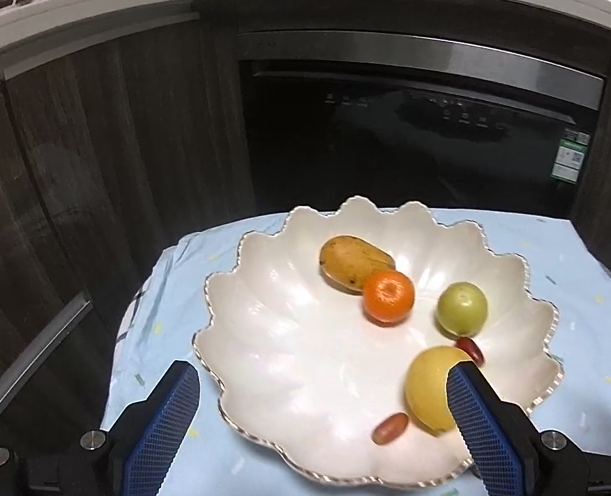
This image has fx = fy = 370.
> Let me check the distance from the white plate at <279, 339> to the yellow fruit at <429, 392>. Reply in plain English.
Straight-line distance, the white plate at <279, 339> to the yellow fruit at <429, 392>: 14.0 centimeters.
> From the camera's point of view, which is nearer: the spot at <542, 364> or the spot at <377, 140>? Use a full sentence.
In the depth comparison of the spot at <542, 364> and the spot at <377, 140>, the closer one is the spot at <542, 364>.
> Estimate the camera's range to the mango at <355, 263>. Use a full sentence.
In this image, the depth of the mango at <355, 263> is roughly 33.9 centimeters.
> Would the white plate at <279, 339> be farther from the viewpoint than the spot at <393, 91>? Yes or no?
No
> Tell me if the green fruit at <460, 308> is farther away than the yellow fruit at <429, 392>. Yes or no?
Yes
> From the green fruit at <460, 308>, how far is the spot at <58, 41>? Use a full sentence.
The Euclidean distance from the green fruit at <460, 308> to the spot at <58, 41> measures 52.0 centimeters.
